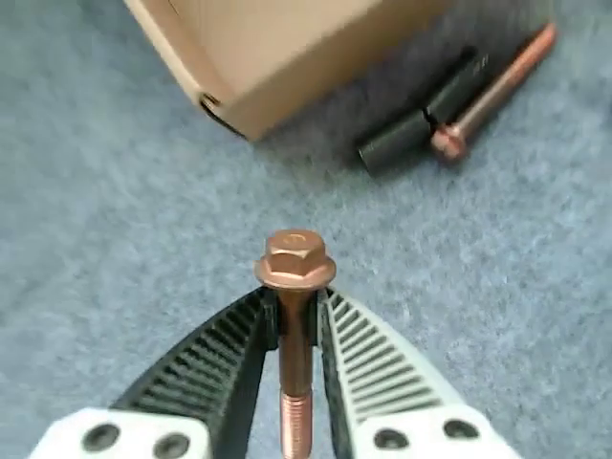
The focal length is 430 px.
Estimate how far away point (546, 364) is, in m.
0.198
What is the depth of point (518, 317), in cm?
20.0
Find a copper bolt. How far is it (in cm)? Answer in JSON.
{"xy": [449, 141], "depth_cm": 19.0}
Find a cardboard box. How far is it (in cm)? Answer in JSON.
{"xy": [251, 61], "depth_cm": 21.6}
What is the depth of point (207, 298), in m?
0.227
